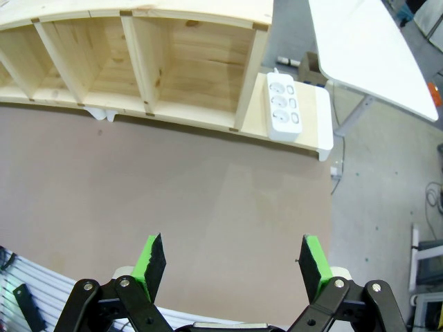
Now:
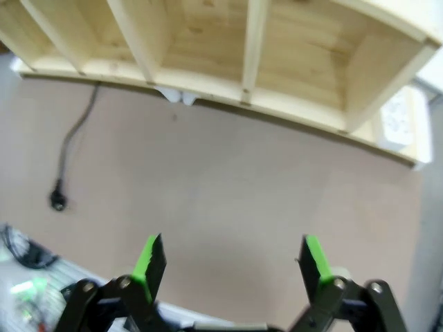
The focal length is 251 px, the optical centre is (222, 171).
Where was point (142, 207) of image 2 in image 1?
[73, 204]
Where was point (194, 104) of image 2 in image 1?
[115, 120]
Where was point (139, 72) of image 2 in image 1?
[71, 96]
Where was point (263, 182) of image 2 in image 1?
[169, 179]
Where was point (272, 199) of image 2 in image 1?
[176, 192]
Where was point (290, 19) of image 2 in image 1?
[188, 42]
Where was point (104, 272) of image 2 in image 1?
[44, 261]
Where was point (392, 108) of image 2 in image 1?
[284, 103]
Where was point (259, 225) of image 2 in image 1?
[166, 215]
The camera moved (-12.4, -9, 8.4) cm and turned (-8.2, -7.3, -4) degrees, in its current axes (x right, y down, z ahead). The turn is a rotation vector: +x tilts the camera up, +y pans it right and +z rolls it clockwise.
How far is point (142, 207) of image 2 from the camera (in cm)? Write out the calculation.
Same point in image 1: (73, 204)
Lens distortion: too large to triangulate
Depth by eye ≈ 46.4 cm
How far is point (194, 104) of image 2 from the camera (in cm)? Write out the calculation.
Same point in image 1: (115, 120)
Lens distortion: too large to triangulate
Depth by eye ≈ 51.4 cm
